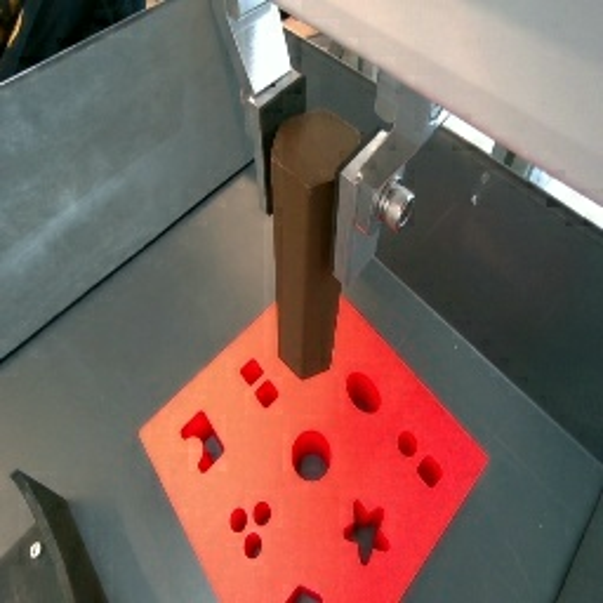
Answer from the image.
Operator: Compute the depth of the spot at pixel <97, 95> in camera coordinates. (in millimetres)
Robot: 463 millimetres.
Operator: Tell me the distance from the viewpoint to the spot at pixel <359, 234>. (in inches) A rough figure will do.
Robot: 5 inches.
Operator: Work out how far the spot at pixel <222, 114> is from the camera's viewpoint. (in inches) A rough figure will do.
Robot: 22 inches.
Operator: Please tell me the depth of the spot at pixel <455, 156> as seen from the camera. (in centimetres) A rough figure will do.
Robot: 35 centimetres.
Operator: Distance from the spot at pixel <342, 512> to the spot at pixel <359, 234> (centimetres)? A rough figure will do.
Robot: 24 centimetres.
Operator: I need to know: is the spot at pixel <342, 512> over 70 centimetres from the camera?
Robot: No.
